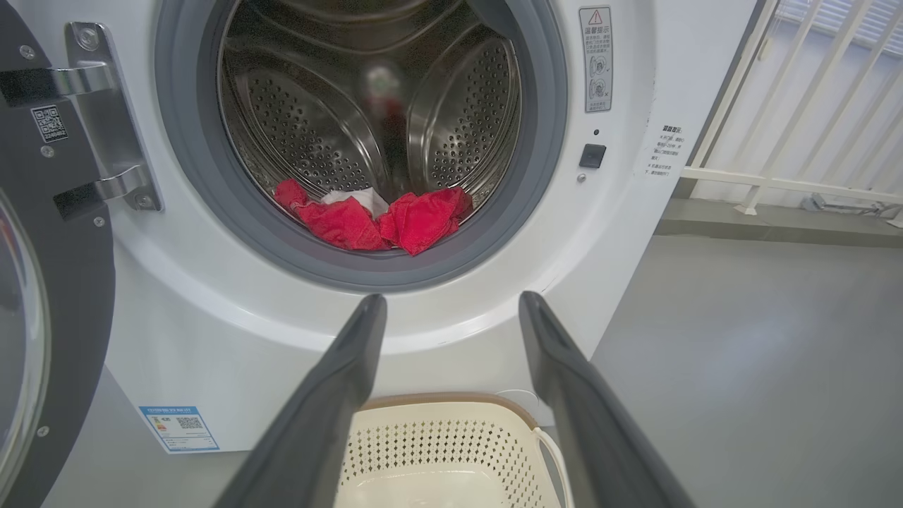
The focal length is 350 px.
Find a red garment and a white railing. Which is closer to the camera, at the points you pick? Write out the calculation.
Red garment: at (421, 219), depth ~ 41.6 cm
White railing: at (804, 136), depth ~ 133.1 cm
Compare the depths: 41.6 < 133.1
Answer: red garment
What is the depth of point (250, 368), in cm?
39.5
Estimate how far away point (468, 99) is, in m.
0.594
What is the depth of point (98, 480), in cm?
45.2
